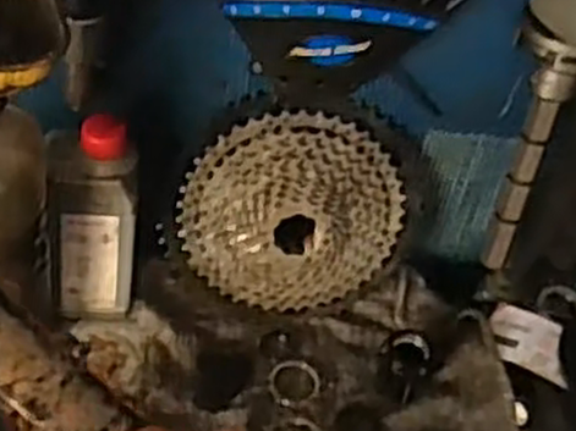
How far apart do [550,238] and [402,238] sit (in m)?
0.110

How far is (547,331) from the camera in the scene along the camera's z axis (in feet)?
2.472

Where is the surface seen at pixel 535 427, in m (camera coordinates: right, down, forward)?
(0.179, 0.155, 0.731)

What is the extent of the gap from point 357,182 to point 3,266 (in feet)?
0.866

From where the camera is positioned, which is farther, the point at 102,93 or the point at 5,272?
the point at 102,93

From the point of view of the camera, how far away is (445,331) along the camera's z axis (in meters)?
0.779

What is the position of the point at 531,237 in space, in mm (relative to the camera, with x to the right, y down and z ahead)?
(181, 16, 747)

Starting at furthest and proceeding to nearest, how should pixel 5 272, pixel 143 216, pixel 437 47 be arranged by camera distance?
pixel 143 216, pixel 437 47, pixel 5 272

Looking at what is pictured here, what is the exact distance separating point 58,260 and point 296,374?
0.655ft

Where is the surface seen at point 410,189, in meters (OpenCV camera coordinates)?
(0.090, -0.019, 0.737)

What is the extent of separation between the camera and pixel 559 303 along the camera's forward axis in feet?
2.520

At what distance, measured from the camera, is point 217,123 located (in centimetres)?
69.5

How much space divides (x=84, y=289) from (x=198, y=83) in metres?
0.179

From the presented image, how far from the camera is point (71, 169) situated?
2.150ft

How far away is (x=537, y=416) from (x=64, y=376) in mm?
446

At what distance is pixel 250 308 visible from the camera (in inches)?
30.54

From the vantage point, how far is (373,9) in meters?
0.587

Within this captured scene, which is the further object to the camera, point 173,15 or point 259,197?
point 259,197

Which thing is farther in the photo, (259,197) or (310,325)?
(310,325)

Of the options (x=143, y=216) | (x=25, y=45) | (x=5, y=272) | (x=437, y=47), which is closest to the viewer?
(x=25, y=45)

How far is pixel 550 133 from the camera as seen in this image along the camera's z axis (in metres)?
0.659

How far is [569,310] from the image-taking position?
767 mm

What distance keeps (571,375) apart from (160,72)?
1.180 feet
